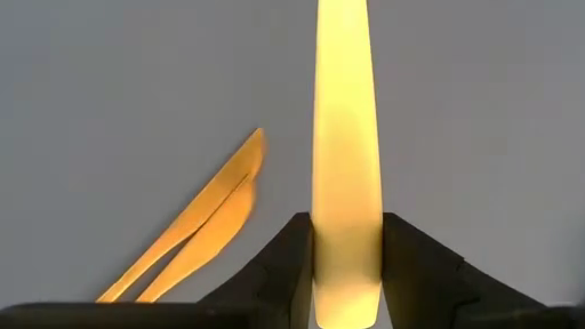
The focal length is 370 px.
What's the depth to the spot at column 434, row 150? [centimeters] Reply in plain English.
Answer: It's roughly 19 cm from the lens.
Camera distance of the spot at column 338, row 27? [centimeters] Reply in plain English.
Answer: Somewhere near 9 cm.
What distance separates the spot at column 75, row 129 from the camera? [centimeters] Reply in plain English.
Answer: 15 cm, roughly.
I'd like the distance from the camera to the spot at column 281, row 80. [centimeters] Reply in plain English.
Answer: Estimated at 17 cm.
Not the pixel distance, the real one: how far is the spot at column 285, row 287 from the spot at column 393, row 139? [centimeters] Reply in plain English.
Answer: approx 14 cm
Depth of the spot at column 285, row 287 from the viewer? [centimeters] Reply in plain English.
Answer: That's 6 cm.
